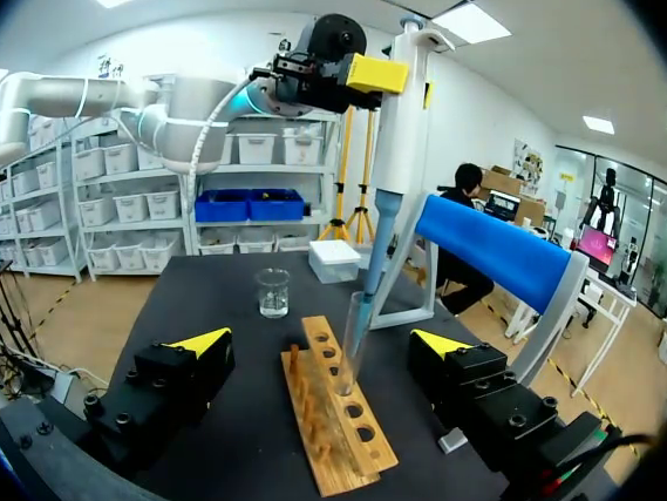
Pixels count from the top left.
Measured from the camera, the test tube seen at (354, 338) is 20.5 centimetres away.
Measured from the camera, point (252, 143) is 162.5 centimetres away.
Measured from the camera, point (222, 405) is 27.0 centimetres away.
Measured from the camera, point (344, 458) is 21.2 centimetres away.
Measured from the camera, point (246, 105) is 30.7 centimetres away.
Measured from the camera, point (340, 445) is 22.8 centimetres away.
